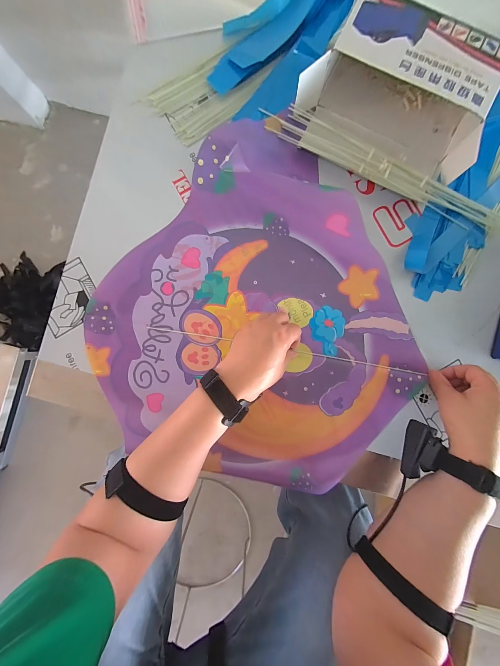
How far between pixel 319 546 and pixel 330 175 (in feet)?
1.816

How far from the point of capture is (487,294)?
1.202 feet

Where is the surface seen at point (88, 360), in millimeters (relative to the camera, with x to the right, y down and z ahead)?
(-243, 41, 370)

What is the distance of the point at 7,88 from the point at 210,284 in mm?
969

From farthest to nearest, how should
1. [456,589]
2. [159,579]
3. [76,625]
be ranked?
[159,579], [456,589], [76,625]

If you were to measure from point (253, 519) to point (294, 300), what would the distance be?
77.9 centimetres

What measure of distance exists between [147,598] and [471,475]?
1.385ft

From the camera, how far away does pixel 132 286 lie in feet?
1.230

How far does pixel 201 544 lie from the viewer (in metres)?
0.786

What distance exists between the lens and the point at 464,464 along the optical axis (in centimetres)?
27.9

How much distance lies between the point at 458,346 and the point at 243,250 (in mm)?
360

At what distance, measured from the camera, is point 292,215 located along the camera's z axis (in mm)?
365

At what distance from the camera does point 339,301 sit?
373 millimetres

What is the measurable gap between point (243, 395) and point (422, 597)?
0.913ft

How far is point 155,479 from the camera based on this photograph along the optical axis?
0.254 meters

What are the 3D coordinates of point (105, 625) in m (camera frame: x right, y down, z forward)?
(-0.116, 0.234, 0.196)

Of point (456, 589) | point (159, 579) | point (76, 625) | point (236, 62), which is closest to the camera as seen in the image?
point (76, 625)

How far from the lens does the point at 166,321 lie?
1.227 feet

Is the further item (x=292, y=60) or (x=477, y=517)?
(x=292, y=60)

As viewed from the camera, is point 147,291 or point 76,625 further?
point 147,291

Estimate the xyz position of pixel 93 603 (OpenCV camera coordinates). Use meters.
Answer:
(-0.121, 0.208, 0.188)

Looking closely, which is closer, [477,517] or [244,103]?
[477,517]

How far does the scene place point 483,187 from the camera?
365mm
